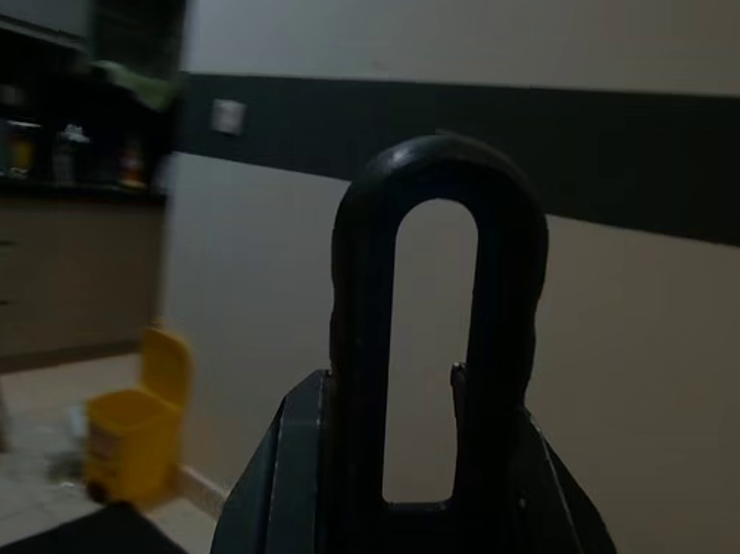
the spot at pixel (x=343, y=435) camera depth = 7.8 cm.
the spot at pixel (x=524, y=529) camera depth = 7.5 cm.
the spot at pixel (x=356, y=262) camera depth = 7.4 cm.
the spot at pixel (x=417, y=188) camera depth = 7.2 cm.
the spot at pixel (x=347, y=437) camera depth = 7.8 cm.
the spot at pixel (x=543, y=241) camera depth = 8.0 cm.
